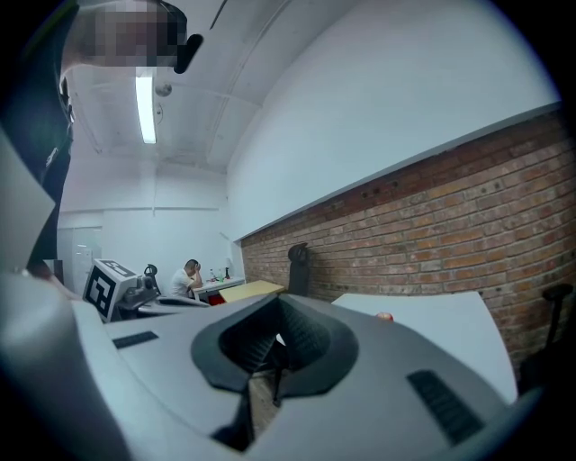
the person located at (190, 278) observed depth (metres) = 1.59
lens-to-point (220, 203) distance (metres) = 2.51
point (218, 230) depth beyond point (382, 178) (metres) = 1.70
